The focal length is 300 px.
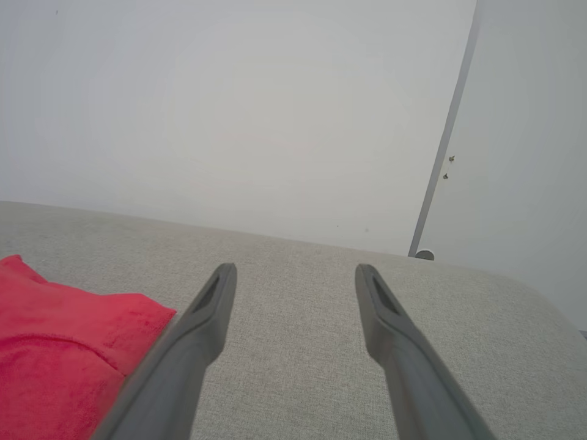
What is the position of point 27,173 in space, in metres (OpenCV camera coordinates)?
(-0.686, -0.120, 0.764)

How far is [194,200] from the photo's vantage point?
711 millimetres

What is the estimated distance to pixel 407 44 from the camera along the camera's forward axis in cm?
53.1

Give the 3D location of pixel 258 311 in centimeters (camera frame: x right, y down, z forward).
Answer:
(-3.7, 9.5, 30.6)

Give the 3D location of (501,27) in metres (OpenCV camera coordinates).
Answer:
(0.366, -0.339, 0.540)

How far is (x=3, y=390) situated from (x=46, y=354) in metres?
0.03

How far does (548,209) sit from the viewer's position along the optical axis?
64.5cm

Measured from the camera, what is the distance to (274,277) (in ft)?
1.20

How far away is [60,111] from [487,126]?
0.92 m

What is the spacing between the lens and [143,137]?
2.212 feet

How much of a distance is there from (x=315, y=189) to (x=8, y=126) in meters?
0.76

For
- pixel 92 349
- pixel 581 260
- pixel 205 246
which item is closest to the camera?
pixel 92 349

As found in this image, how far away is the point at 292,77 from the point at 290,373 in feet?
1.70

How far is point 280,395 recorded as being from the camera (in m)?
0.23

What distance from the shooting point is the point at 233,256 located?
15.93 inches

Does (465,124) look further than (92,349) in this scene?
Yes

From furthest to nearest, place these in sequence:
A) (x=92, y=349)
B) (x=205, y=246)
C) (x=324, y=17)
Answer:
1. (x=324, y=17)
2. (x=205, y=246)
3. (x=92, y=349)

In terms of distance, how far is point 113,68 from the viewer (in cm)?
62.7

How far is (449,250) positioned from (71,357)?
0.74m

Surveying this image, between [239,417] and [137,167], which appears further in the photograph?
[137,167]

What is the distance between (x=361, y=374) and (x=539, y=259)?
2.239 feet

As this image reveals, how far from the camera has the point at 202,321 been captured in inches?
3.03

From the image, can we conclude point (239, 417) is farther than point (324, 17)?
No
